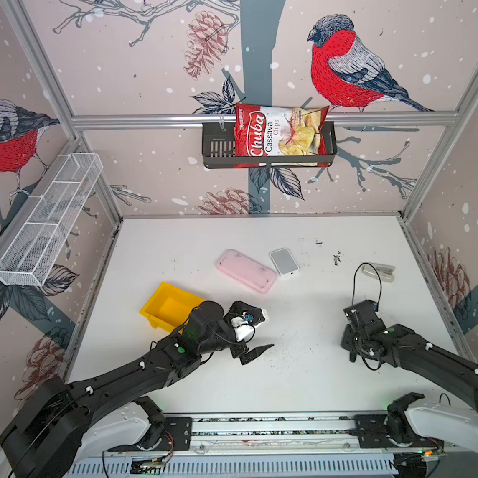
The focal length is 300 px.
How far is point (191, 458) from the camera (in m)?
0.720
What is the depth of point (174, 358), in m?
0.597
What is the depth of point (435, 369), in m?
0.528
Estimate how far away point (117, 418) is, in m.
0.574
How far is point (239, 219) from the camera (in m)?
1.276
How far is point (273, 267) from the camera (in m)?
1.071
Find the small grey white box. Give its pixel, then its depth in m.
(284, 263), 1.062 m
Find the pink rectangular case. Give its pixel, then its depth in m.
(257, 275), 1.028 m
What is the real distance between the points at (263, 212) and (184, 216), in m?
0.333
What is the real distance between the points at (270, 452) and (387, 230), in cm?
88.1
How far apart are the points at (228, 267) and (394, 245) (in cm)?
62.9
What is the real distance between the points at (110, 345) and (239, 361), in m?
0.387
